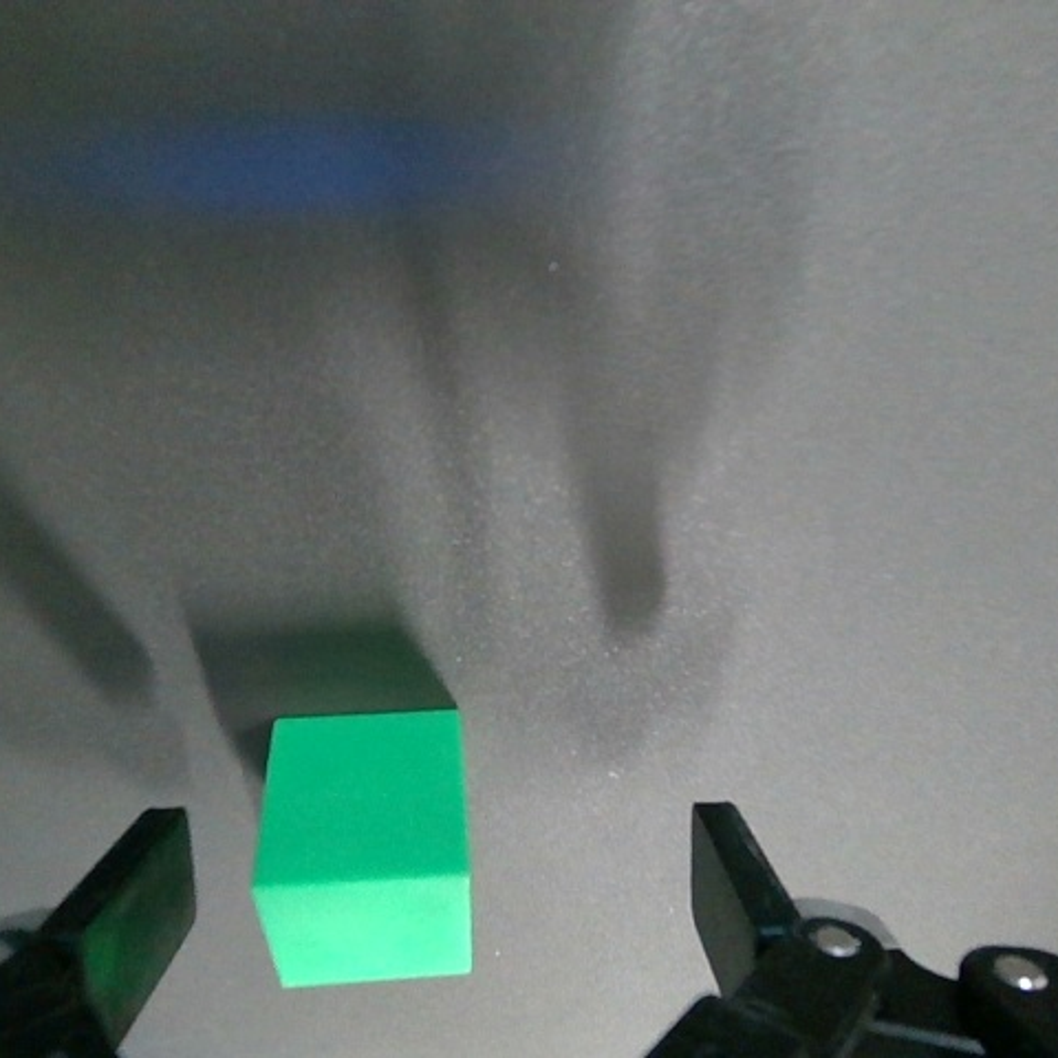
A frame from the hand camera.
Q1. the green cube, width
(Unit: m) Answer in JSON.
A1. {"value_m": 0.034}

